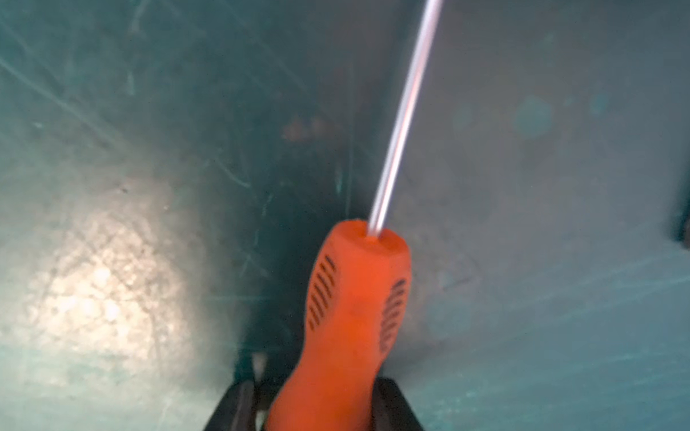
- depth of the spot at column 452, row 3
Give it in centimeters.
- I'd estimate 7.0 cm.
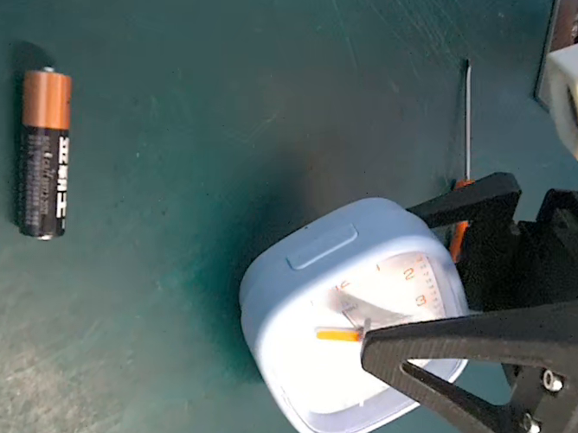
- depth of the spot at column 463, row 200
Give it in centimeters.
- I'd estimate 26.5 cm.
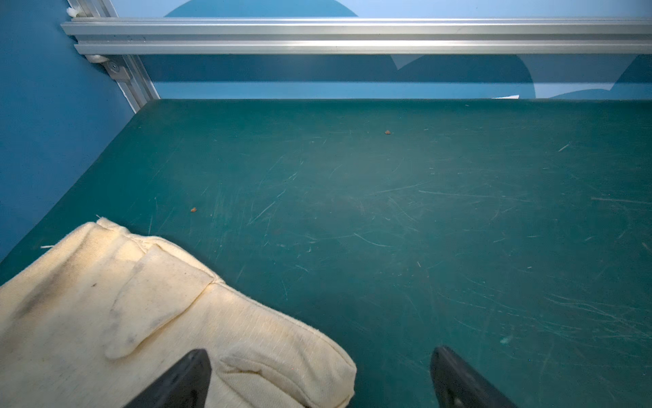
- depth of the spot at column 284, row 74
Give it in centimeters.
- I'd estimate 35.6 cm.
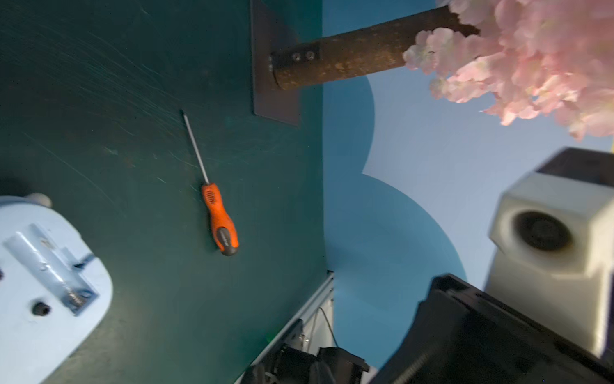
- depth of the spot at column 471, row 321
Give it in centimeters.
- I'd estimate 14.8 cm.
